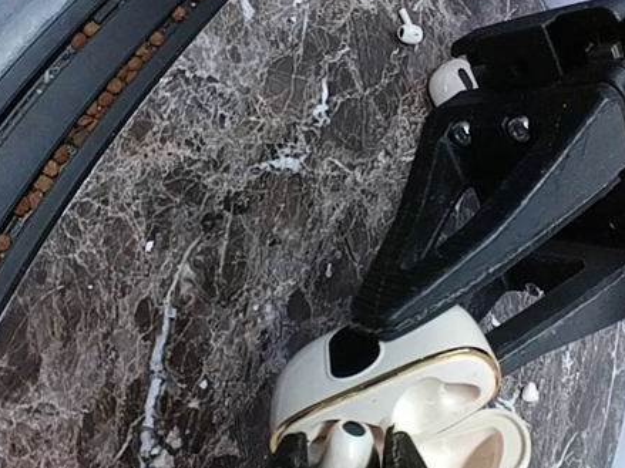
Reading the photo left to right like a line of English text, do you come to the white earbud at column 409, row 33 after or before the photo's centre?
after
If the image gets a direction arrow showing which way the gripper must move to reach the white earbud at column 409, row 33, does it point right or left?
right
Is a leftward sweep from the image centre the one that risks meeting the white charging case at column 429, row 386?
no
